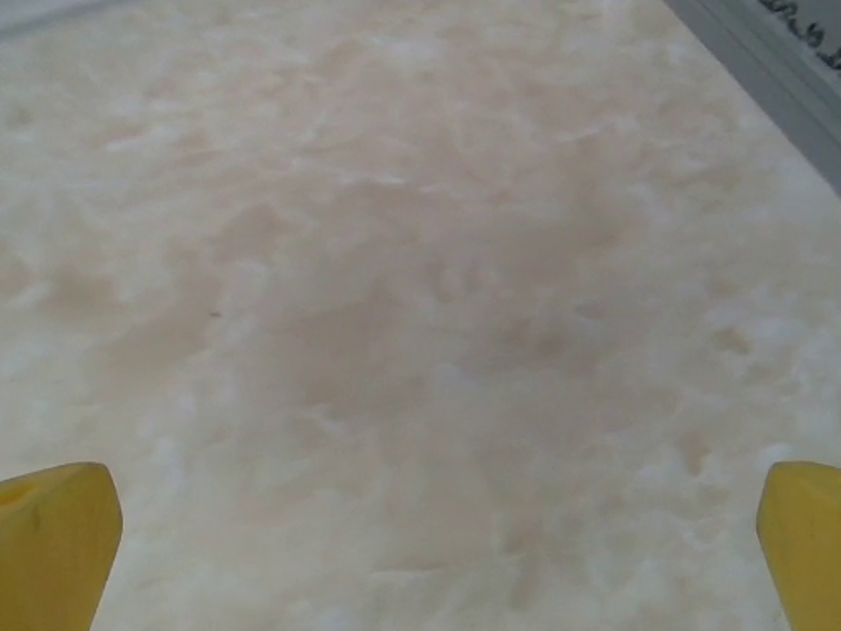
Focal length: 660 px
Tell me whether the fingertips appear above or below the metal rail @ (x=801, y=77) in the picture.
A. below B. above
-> A
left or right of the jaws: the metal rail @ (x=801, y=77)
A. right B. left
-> A
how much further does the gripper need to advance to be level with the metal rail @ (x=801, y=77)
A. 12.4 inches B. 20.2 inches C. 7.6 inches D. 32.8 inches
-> A
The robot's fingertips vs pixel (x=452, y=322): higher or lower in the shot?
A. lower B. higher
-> A
